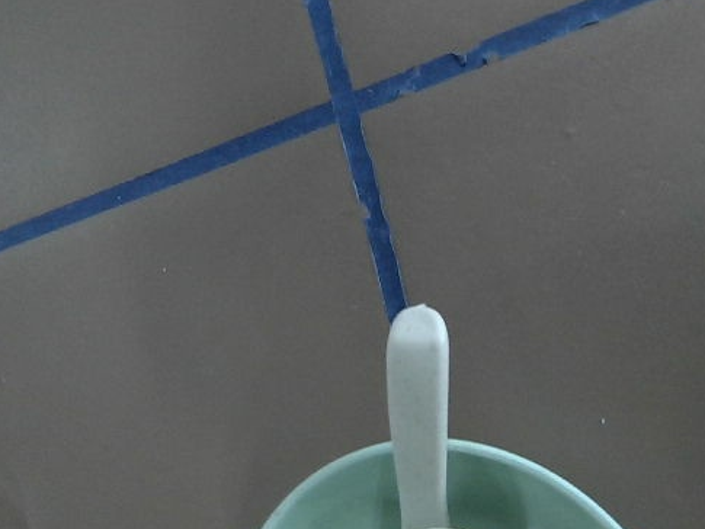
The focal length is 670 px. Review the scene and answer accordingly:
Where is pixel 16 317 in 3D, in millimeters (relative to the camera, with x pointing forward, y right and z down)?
(328, -159, 25)

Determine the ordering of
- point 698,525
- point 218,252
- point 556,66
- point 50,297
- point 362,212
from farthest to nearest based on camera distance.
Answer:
point 50,297 > point 218,252 > point 362,212 > point 556,66 > point 698,525

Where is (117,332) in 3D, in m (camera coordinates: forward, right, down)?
(0.307, -0.105, 0.030)

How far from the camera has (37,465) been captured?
0.317 metres

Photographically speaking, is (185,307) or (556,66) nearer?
(556,66)

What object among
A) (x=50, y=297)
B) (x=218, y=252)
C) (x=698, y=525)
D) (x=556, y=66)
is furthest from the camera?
(x=50, y=297)

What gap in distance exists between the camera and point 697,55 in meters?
0.231

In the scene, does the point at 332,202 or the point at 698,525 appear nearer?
the point at 698,525

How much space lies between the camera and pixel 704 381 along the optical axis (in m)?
0.221

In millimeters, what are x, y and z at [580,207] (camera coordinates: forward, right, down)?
(240, 83, -21)

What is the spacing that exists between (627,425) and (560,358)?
32 millimetres

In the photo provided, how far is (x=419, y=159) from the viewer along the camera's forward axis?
263 mm

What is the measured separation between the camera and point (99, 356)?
0.309m

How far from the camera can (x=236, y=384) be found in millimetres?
284

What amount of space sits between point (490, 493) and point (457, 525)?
22mm

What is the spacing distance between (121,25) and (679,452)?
0.970 ft

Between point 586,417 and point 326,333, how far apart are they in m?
0.104

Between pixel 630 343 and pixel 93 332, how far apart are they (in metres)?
0.230

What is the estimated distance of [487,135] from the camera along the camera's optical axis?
0.835 feet

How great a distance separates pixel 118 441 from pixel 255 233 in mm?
112

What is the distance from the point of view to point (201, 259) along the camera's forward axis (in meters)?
0.294

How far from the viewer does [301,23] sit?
0.287m

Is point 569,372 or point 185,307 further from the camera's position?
point 185,307
